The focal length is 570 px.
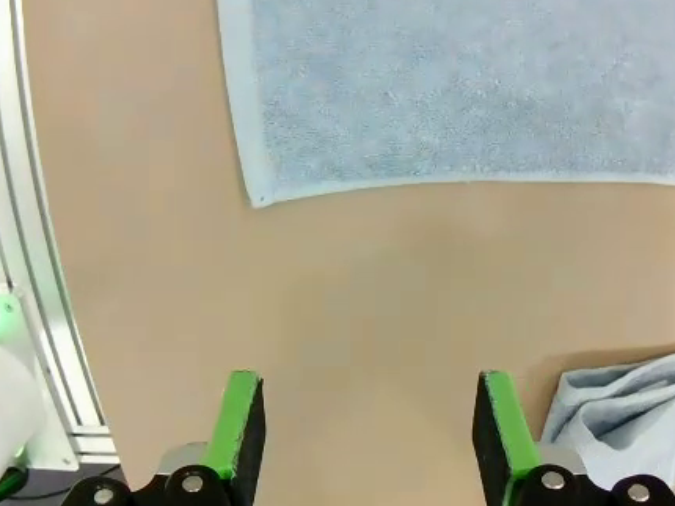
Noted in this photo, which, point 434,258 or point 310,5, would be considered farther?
point 434,258

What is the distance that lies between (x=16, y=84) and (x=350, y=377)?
0.389 m

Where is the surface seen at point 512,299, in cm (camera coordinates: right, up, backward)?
(12.7, -3.4, -40.0)

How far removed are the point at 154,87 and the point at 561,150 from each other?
10.44 inches

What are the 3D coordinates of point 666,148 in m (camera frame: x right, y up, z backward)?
(0.237, 0.076, -0.359)

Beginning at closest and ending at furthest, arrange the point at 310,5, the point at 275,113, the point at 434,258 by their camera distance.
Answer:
the point at 310,5 < the point at 275,113 < the point at 434,258

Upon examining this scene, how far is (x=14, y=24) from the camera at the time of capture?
42.3 cm

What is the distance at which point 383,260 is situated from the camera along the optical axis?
0.382m

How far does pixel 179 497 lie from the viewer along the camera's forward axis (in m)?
0.097

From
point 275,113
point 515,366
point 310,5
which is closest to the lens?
point 310,5

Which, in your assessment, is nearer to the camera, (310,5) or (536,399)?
(310,5)

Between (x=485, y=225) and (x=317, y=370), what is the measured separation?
0.525ft

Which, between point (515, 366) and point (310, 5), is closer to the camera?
point (310, 5)

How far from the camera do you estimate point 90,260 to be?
36.9 cm

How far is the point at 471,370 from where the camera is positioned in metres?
0.423

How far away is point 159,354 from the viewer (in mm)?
401

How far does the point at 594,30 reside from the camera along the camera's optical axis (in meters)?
0.324

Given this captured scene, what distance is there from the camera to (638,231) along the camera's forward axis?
1.263 ft

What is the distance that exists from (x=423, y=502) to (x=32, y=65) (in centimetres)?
47.0

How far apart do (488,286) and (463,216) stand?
5.9 centimetres

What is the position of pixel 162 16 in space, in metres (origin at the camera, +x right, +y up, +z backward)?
(-0.105, 0.141, -0.310)

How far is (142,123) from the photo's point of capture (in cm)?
33.5

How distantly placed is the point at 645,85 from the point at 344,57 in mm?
208
